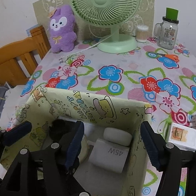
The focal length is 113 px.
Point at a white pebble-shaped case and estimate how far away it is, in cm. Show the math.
Location: (117, 136)
Edge pixels: (103, 132), (131, 140)
Span in the image = √((131 - 103)² + (140 - 132)²) = 29 px
True span ≈ 4.6 cm
Distance = focal length × true span / span in the image = 113 × 4.6 / 29 = 17.9 cm
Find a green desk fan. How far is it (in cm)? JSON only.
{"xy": [113, 15], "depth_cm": 27.3}
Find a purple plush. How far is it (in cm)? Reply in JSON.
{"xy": [62, 29], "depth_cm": 38.3}
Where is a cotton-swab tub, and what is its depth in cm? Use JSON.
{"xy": [142, 33], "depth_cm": 43.4}
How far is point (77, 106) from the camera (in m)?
0.18
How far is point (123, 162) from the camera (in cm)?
14.8
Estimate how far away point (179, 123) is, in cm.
21.3
